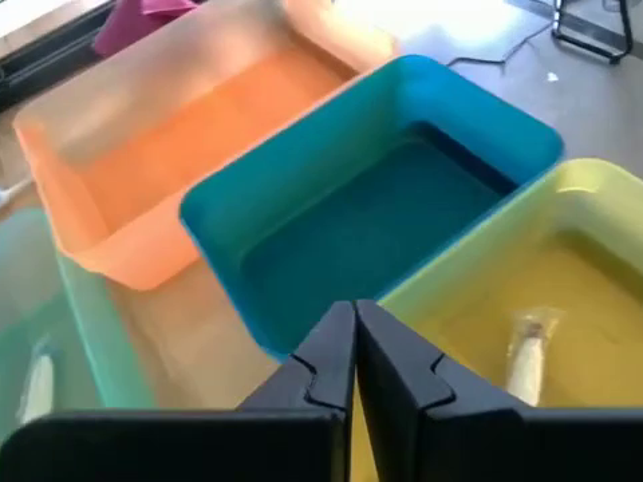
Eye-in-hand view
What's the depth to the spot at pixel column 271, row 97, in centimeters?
38.6
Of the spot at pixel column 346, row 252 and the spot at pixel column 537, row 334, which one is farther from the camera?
spot at pixel column 346, row 252
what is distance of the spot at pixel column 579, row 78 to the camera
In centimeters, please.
141.6
